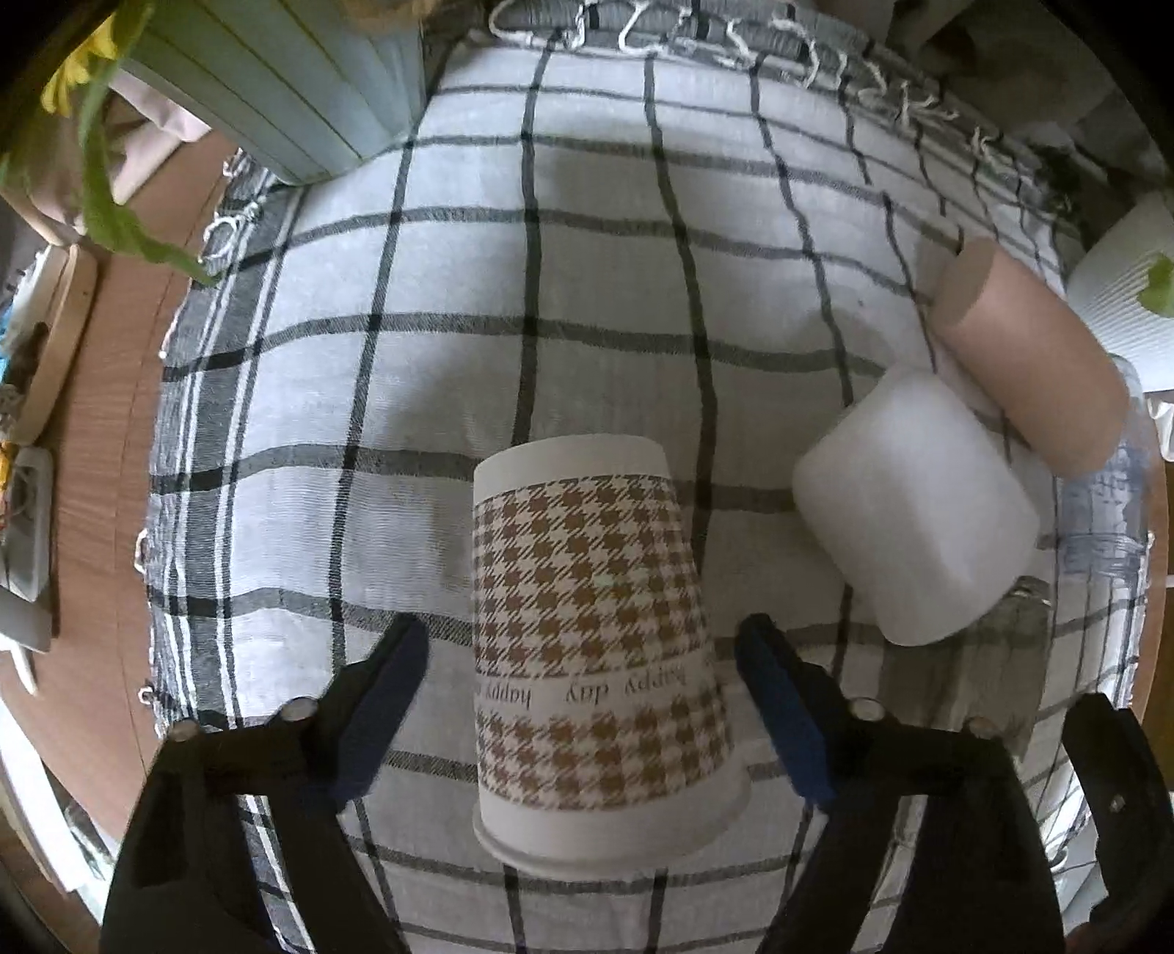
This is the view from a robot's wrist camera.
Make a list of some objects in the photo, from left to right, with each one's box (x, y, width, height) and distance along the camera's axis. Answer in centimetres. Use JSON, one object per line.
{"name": "checkered tablecloth", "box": [147, 0, 995, 954], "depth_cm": 15.6}
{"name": "brown checkered paper cup", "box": [473, 435, 275, 445], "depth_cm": 7.7}
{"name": "white cup", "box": [792, 370, 247, 276], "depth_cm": 9.0}

